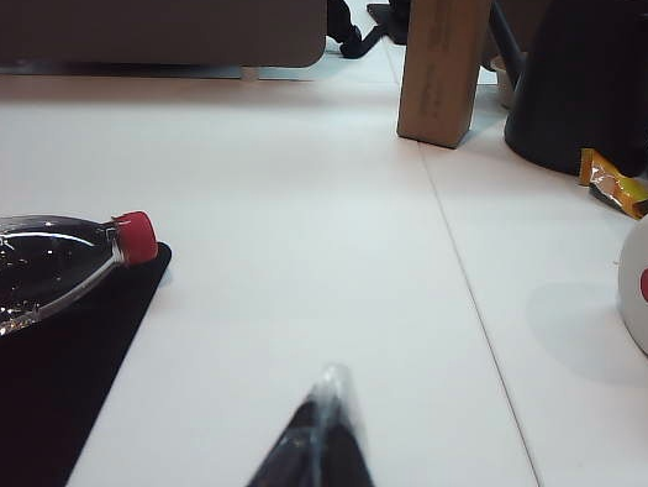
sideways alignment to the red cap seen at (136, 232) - Left 14.1 centimeters.
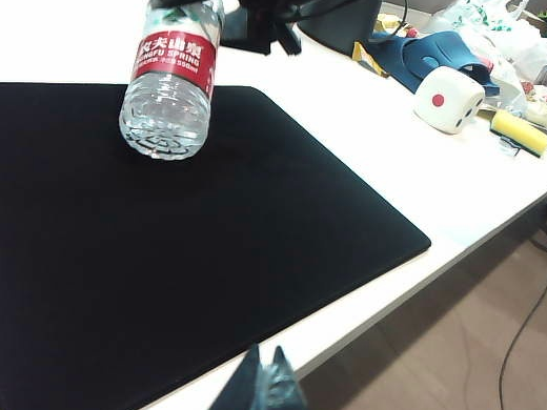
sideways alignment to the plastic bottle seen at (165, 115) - Left 9.8 centimeters.
